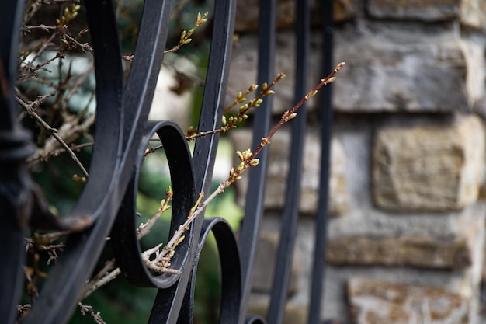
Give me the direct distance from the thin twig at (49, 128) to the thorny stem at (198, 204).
15.6 cm.
